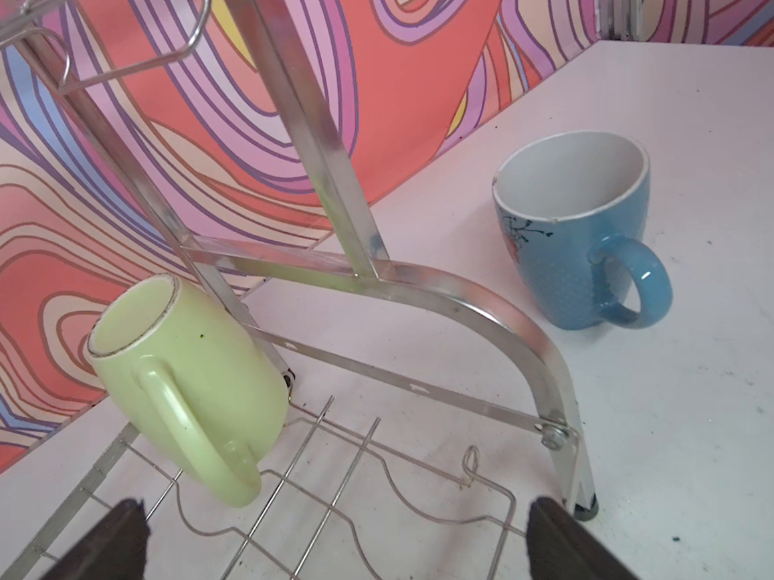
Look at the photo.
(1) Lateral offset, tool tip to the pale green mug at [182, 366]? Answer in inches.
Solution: 3.0 inches left.
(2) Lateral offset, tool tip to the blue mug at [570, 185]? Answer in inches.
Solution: 6.3 inches right.
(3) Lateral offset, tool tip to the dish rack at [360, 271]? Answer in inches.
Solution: 0.5 inches right.
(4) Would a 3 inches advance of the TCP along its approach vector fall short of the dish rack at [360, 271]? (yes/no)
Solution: Yes.
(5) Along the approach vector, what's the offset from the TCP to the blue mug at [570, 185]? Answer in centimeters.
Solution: Approx. 23.0 centimeters.
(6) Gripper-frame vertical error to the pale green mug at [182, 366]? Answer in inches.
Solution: 2.2 inches down.
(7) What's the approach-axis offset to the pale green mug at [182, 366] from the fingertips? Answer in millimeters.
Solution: Approx. 124 millimeters.
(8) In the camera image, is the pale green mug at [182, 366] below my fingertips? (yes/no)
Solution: No.
